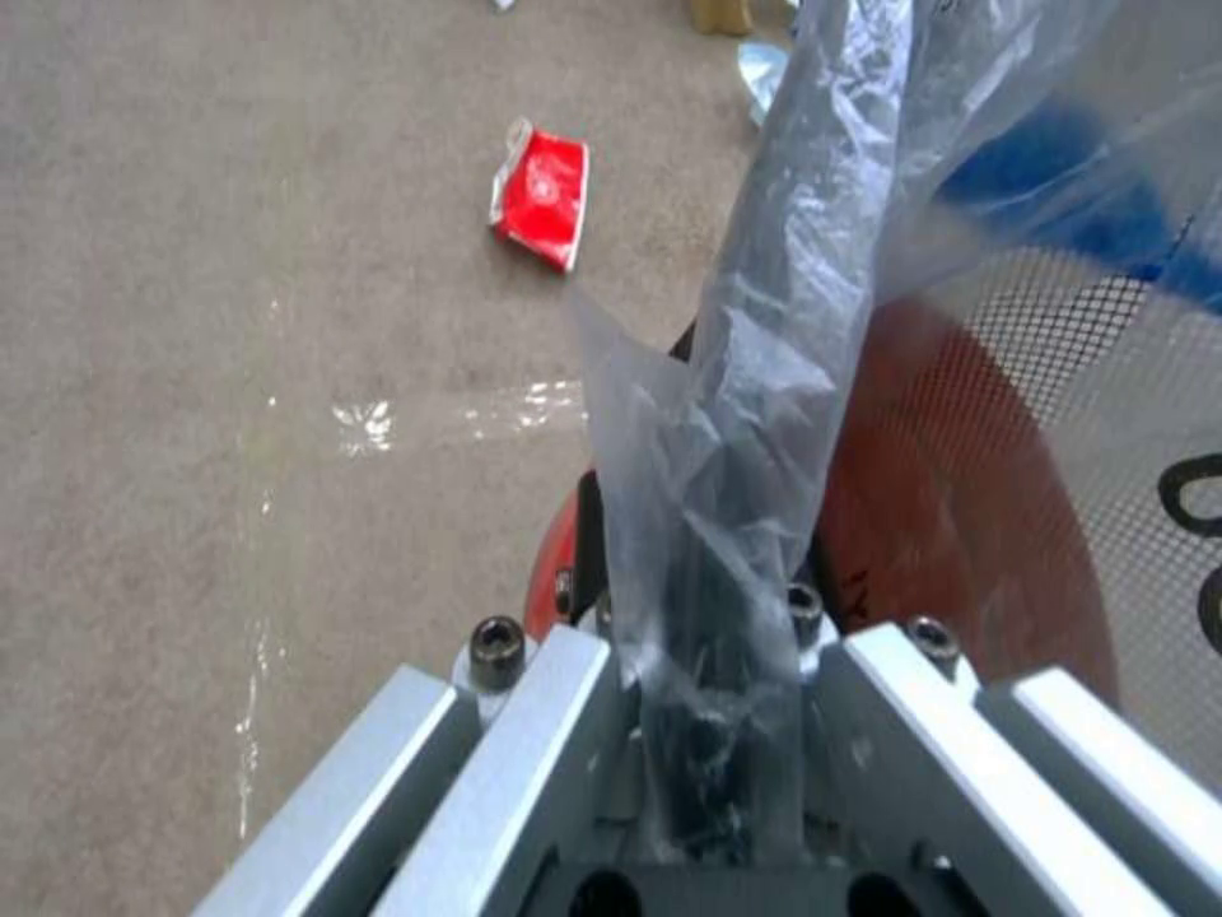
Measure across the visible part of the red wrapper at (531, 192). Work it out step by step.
True span ≈ 10.3 cm
Edge pixels: (493, 180), (586, 209)
Apparent span = √((586 − 493)² + (209 − 180)²) = 97 px
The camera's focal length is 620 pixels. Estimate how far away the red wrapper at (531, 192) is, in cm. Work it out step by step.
Depth = focal length × true span / apparent span = 620 × 10.3 / 97 = 65.8 cm
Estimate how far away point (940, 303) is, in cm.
20.1
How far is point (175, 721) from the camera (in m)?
0.45
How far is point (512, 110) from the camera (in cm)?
76.2
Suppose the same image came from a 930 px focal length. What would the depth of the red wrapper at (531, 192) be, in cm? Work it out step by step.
Depth = focal length × true span / apparent span = 930 × 10.3 / 97 = 98.8 cm
